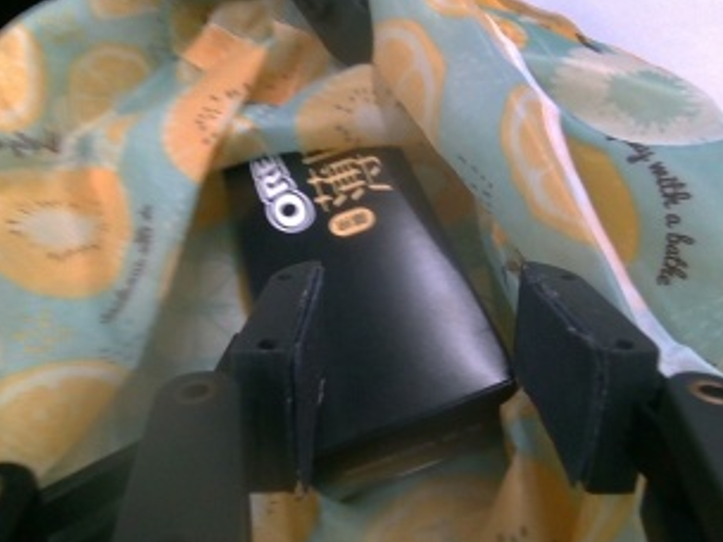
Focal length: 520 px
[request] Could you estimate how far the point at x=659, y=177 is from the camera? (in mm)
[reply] 98 mm
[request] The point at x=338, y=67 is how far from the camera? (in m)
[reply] 0.169 m
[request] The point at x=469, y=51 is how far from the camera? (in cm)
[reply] 12.0 cm
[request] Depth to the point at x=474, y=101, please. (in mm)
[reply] 114 mm
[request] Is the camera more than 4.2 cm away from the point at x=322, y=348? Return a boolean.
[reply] true
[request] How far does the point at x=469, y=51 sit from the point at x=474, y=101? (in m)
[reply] 0.015 m
